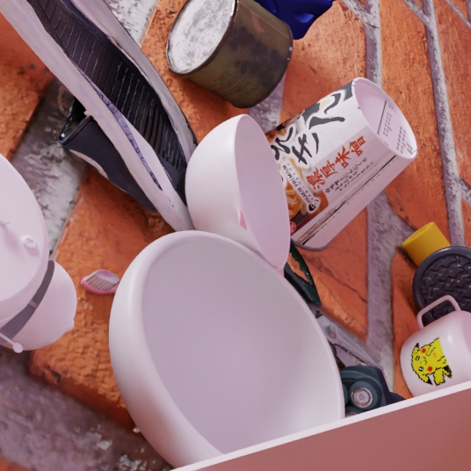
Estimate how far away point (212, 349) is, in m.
0.477
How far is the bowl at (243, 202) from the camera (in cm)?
59.8
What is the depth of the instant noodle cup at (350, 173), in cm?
72.7
